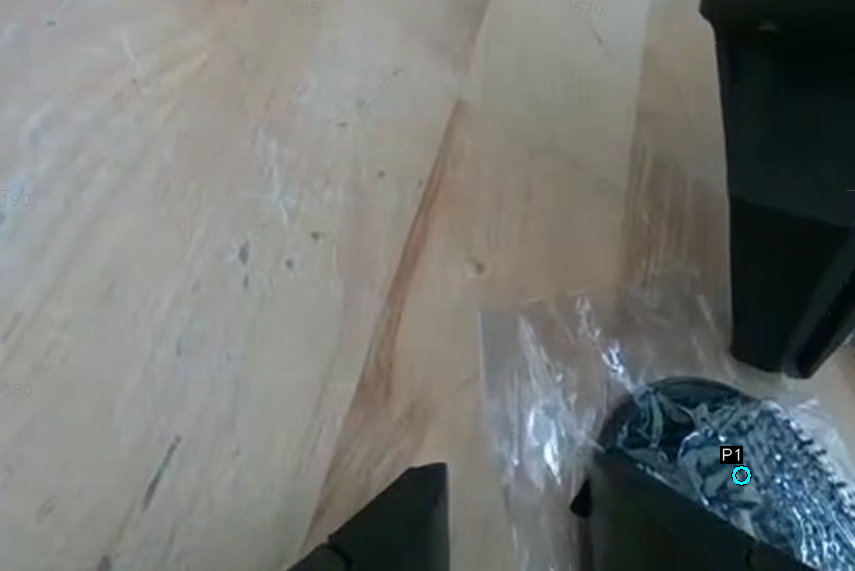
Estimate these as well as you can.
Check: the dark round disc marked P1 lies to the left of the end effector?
No
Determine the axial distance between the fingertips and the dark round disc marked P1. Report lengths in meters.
0.022 m
